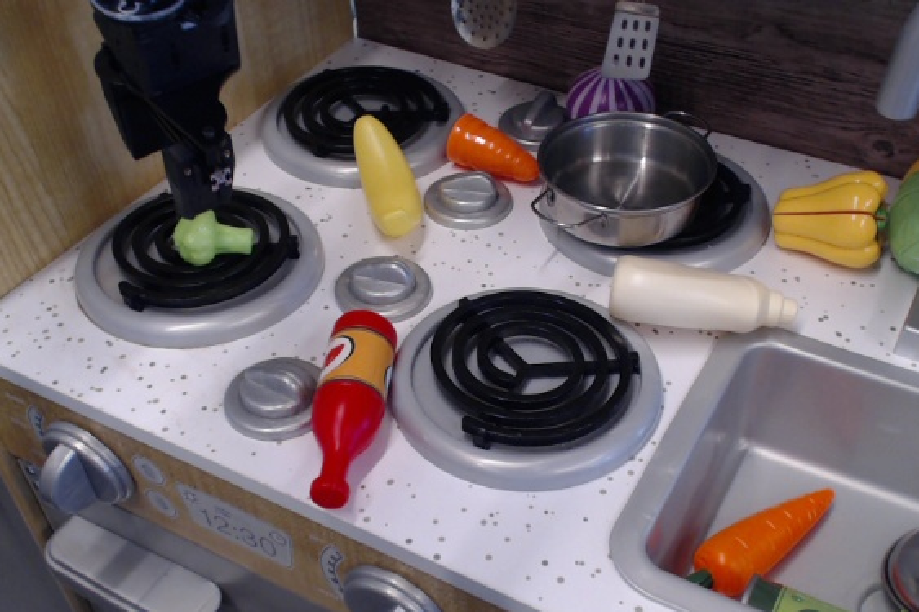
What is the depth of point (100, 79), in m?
0.47
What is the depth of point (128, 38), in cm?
41.5
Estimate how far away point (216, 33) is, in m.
0.43
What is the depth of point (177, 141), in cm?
45.4
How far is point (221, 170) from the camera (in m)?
0.44
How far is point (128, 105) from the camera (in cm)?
48.0
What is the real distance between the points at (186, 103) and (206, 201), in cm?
5.7
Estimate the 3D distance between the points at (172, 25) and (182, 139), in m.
0.05
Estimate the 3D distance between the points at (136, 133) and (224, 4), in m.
0.10
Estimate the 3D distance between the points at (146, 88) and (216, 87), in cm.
3.0
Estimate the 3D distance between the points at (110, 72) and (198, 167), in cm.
6.9
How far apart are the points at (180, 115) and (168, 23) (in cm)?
3.8
